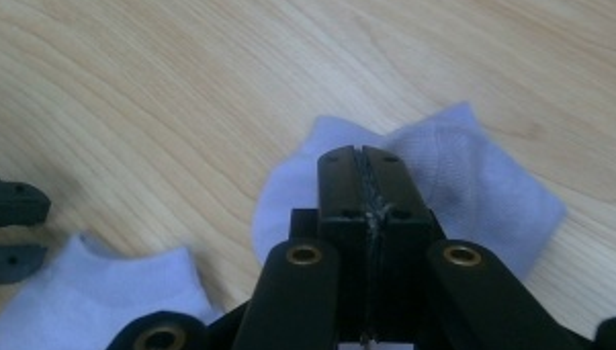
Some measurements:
the spot at 248,213 depth (from camera) = 18.6 centimetres.
the spot at 267,66 depth (from camera) = 21.0 centimetres.
the spot at 154,291 depth (from camera) = 16.8 centimetres.
the spot at 453,303 depth (from camera) = 6.3 centimetres.
